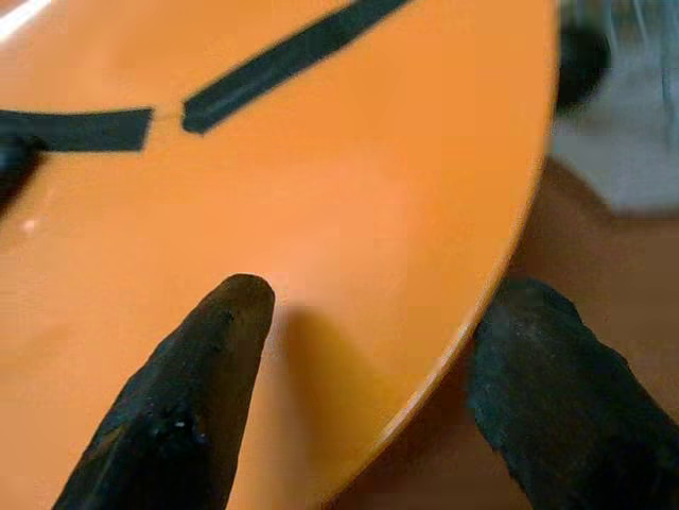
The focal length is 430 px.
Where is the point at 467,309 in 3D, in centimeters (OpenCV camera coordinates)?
(2.7, 1.3, 9.0)

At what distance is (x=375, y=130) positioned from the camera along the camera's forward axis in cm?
12.3

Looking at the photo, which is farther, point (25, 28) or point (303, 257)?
point (25, 28)

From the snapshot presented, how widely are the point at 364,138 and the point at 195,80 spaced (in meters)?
0.075

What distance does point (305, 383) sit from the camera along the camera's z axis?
10.2 cm

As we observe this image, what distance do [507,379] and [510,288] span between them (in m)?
0.019

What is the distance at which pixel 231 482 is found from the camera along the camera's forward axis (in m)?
0.071

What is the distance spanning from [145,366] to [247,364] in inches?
0.74

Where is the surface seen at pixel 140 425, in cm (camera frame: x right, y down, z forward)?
(-2.7, 2.4, 5.8)

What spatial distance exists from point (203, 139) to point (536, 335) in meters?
0.124

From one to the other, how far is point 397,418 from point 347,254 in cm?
4.3

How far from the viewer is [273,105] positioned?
142mm

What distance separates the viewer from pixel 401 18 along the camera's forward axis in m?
0.126

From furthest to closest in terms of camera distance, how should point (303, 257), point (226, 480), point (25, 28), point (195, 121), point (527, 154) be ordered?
point (25, 28) → point (195, 121) → point (303, 257) → point (527, 154) → point (226, 480)

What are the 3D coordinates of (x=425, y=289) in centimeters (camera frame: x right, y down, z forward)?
(2.0, 0.9, 9.8)

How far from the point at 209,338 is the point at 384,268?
0.162ft

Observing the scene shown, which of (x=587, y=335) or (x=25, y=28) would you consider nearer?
(x=587, y=335)

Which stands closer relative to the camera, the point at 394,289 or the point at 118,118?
the point at 394,289

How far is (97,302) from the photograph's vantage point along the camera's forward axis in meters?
0.136

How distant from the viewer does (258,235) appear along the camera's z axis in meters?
0.127

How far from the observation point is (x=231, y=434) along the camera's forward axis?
7.1 cm

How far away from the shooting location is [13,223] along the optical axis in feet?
0.535

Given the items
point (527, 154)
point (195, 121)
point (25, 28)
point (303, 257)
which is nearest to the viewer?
point (527, 154)
